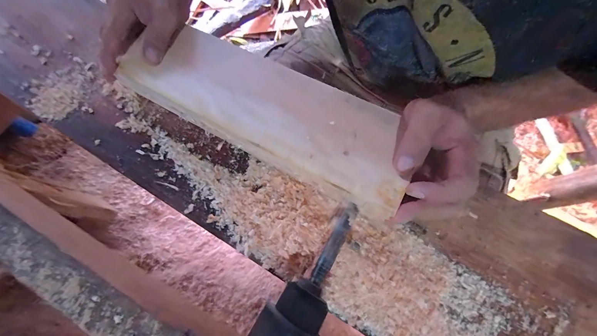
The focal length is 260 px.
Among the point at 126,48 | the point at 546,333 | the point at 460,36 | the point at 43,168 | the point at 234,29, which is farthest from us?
the point at 234,29

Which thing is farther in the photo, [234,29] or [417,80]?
[234,29]

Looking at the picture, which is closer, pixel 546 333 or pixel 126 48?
pixel 546 333

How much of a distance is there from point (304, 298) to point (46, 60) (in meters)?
0.513

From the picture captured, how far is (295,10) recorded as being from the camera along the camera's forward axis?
1226 millimetres

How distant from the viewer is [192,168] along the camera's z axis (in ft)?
1.100

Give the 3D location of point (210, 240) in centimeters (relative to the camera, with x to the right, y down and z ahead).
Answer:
(-28.6, 23.6, 83.4)

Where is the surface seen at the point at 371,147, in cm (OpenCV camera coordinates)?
(7.8, -2.2, 27.4)

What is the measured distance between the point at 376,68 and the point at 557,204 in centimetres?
78.3

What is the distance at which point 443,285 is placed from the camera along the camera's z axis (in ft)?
0.929

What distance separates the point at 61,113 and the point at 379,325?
49.6 cm

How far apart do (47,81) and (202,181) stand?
0.293 meters

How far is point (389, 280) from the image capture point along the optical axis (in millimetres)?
272

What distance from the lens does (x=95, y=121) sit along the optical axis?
360 millimetres

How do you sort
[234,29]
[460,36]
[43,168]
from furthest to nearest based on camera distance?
[234,29] → [43,168] → [460,36]

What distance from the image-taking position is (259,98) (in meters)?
0.302

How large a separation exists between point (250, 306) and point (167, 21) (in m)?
0.670

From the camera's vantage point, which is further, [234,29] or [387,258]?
[234,29]

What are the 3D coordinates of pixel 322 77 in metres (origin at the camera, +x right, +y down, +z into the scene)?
(0.044, -0.169, 0.478)

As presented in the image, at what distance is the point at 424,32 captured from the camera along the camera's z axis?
0.262m

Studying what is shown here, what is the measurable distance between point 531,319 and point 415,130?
0.244 meters

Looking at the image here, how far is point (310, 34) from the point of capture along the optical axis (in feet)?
1.634

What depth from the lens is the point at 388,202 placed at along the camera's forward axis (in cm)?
25.0
